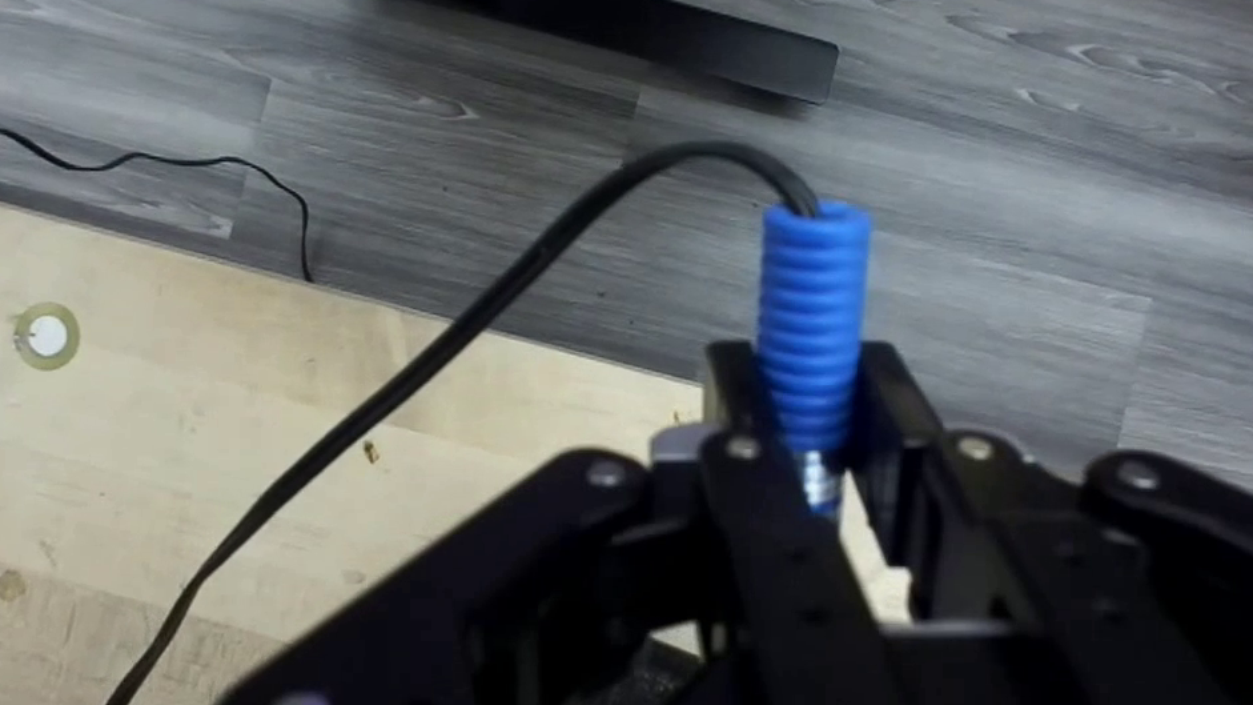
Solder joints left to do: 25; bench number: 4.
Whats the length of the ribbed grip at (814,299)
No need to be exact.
About 4 cm

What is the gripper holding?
It is holding a blue ribbed handle with a black cable coming out of its end.

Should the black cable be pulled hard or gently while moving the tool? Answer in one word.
Gently

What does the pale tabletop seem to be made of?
It seems to be made of wood.

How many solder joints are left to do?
There are 25 solder joints left to do.

